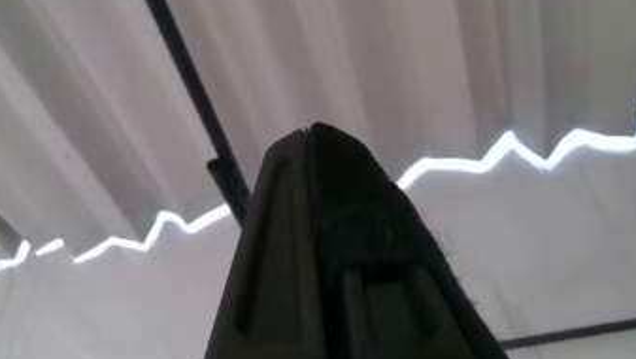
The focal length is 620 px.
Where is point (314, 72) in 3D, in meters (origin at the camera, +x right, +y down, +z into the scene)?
(-0.012, -0.243, 1.406)

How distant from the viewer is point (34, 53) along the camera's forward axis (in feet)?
4.381

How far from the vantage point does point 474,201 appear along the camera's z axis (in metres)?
1.606

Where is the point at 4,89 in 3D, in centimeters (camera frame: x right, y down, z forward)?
(-74.3, -21.3, 138.9)

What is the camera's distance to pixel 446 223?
158.0 cm

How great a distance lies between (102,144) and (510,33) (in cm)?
101.1

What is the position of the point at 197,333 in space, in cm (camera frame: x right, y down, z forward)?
(-30.2, 38.1, 151.2)

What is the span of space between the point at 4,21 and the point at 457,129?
1.088m

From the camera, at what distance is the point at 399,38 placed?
4.483 ft

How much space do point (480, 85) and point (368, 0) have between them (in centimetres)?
36.6

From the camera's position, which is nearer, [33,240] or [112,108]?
[112,108]

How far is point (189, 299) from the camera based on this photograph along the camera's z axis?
62.82 inches

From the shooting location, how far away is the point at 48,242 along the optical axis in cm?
181.1

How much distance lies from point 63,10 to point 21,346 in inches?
36.70

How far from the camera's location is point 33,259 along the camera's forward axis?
1.814m

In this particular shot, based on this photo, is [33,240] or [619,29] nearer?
[619,29]

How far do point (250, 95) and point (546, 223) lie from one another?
76.7cm

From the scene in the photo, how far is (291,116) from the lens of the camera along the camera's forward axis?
149.4cm

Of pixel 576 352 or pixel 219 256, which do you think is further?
pixel 219 256

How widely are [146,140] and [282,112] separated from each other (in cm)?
35.4

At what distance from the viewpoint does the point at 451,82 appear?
4.786 feet
